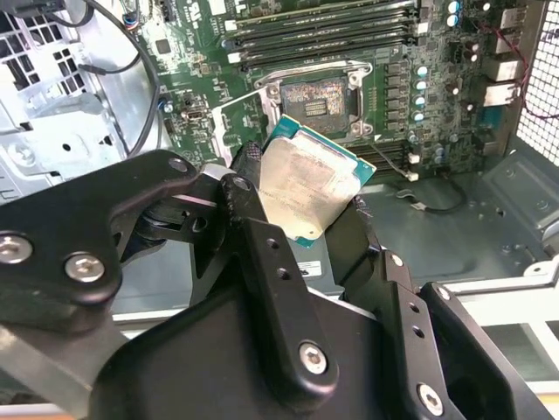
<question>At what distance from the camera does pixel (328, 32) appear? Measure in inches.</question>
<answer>11.0 in.</answer>
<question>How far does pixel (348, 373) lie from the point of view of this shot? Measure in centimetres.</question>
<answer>7.1 cm.</answer>
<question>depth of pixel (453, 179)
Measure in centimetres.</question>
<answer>34.5 cm.</answer>
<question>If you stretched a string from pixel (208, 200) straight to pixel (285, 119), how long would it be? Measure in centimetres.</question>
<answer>4.6 cm.</answer>
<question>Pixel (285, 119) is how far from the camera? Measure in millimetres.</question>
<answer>132 mm.</answer>
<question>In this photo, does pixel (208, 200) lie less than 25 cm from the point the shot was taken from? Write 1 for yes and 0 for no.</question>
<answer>1</answer>
